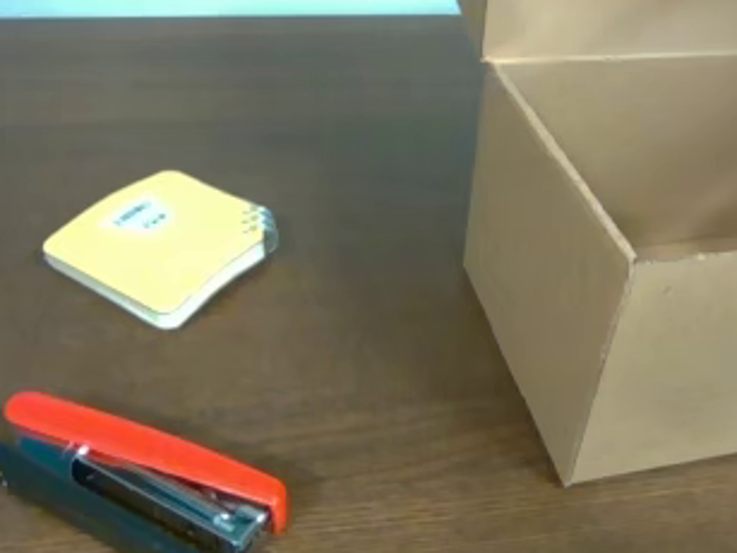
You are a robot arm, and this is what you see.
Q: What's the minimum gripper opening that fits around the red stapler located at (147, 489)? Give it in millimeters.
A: 37 mm
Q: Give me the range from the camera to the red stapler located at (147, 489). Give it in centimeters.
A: 24.9 cm
